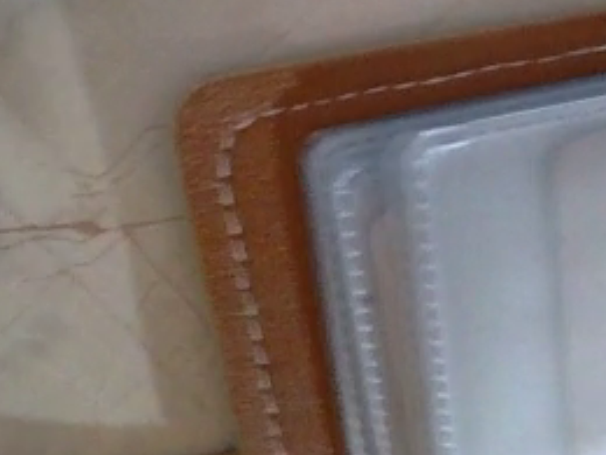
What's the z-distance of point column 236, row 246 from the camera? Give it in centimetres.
9.1 cm

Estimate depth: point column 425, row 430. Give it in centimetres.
9.7 cm

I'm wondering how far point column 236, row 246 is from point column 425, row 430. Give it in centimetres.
2.9 cm

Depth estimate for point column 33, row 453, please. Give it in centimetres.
9.8 cm

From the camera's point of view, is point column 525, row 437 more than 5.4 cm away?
yes

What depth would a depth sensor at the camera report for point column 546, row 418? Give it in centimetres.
9.9 cm

